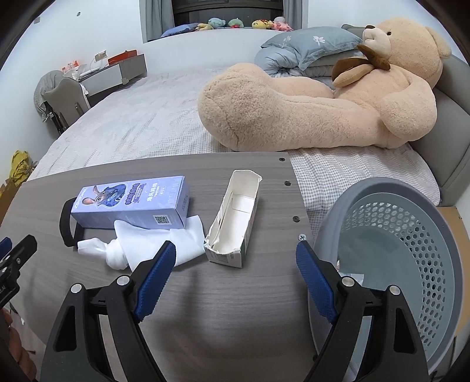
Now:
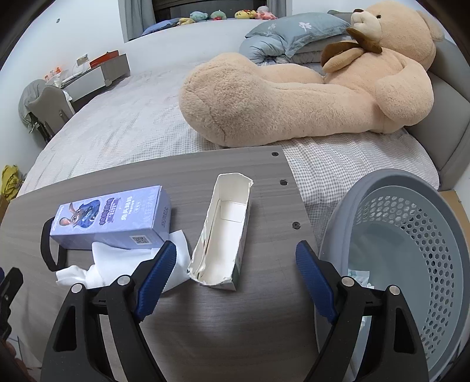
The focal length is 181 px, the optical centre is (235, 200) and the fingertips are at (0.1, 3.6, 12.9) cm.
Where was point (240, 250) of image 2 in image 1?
[247, 232]
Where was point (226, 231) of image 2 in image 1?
[236, 219]
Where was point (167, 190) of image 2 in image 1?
[187, 182]
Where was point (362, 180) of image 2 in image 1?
[355, 184]
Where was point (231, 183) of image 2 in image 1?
[244, 179]
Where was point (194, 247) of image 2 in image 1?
[209, 226]
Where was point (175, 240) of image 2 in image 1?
[191, 223]
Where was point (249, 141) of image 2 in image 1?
[260, 148]
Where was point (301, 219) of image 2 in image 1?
[300, 215]
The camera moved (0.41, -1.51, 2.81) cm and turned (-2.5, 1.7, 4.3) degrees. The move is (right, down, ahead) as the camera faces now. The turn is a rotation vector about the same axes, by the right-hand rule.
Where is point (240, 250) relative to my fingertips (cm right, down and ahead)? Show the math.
In image 1: (247, 232)
Lens distortion: small
Without the rotation = (247, 232) rotated by (2.5, -1.7, -4.3) degrees = (244, 223)
Shift in y = 223 - 250 = -27 px
Pixels from centre = 223 - 200 = 23 px
Depth = (focal length * move down - pixels from centre * move ahead) / shift = (181 * (-1.51) - 23 * 2.81) / (-27) = (-273.31 - 64.63) / (-27) = -337.94 / (-27) = 12.5 cm
Right of the camera = (x - centre x) * depth / focal length = (240 - 235) * 12.5 / 181 = 0.3 cm
Down from the camera = (y - centre y) * depth / focal length = (250 - 200) * 12.5 / 181 = 3.5 cm
Offset = (right, down, depth) - fingertips = (0.3, 3.5, 12.5) - (0.1, 3.6, 12.9) = (0.2, -0.1, -0.4) cm
Would closing now pinch that exact spot? yes
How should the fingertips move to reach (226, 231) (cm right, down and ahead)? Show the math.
In image 1: (236, 219)
Lens distortion: small
Without the rotation = (236, 219) rotated by (2.5, -1.7, -4.3) degrees = (232, 211)
Shift in y = 211 - 231 = -20 px
Pixels from centre = 211 - 200 = 11 px
Depth = (focal length * move down - pixels from centre * move ahead) / shift = (181 * (-1.51) - 11 * 2.81) / (-20) = (-273.31 - 30.91) / (-20) = -304.22 / (-20) = 15.2 cm
Right of the camera = (x - centre x) * depth / focal length = (226 - 235) * 15.2 / 181 = -0.8 cm
Down from the camera = (y - centre y) * depth / focal length = (231 - 200) * 15.2 / 181 = 2.6 cm
Offset = (right, down, depth) - fingertips = (-0.8, 2.6, 15.2) - (0.1, 3.6, 12.9) = (-0.9, -1.0, 2.3) cm
Would closing now pinch that exact spot? no
